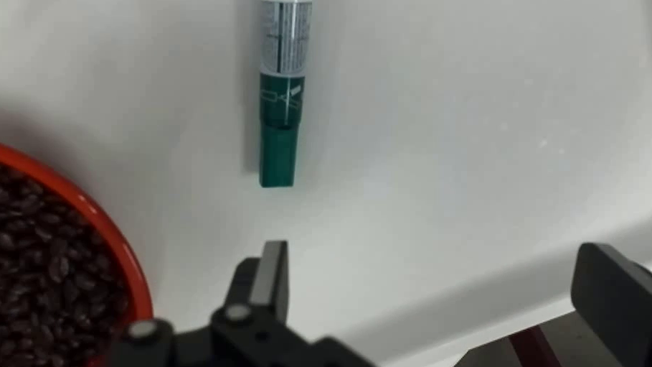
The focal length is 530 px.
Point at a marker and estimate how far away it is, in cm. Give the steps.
Pixel: (282, 94)
Endpoints: (261, 63), (305, 64)
Size in pixels = sqrt((305 - 261)^2 + (64 - 63)^2) = 44 px
Physical size: about 1.9 cm
Distance from the camera = focal length * physical size / size in pixels = 530 * 1.9 / 44 = 22.9 cm
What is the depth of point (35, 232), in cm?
23.1
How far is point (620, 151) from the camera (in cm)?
27.2
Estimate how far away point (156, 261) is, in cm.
27.3
